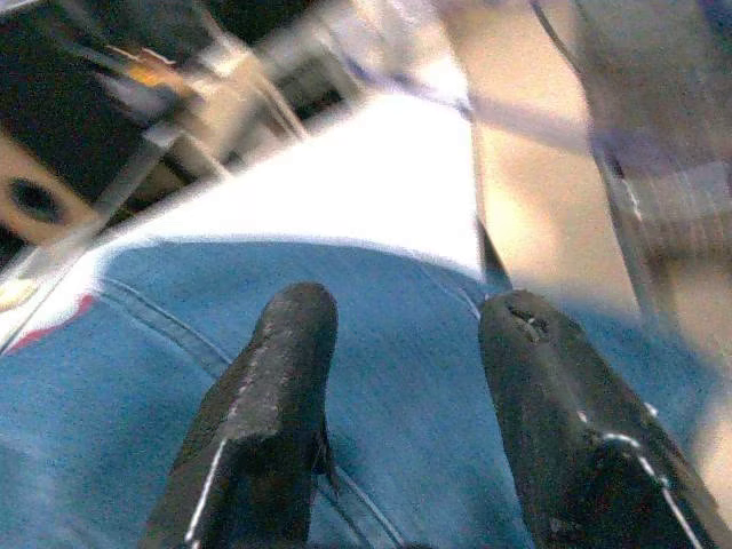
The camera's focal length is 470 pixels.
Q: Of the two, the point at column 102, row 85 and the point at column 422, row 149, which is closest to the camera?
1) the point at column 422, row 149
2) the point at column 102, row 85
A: 1)
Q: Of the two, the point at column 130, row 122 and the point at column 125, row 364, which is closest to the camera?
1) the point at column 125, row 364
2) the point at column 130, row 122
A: 1)
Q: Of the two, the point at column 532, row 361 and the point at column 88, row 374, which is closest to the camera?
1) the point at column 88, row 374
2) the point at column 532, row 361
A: 2)
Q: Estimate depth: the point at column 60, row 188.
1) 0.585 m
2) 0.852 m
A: 2)
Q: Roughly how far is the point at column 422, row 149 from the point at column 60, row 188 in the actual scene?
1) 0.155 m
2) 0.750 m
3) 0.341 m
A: 2)
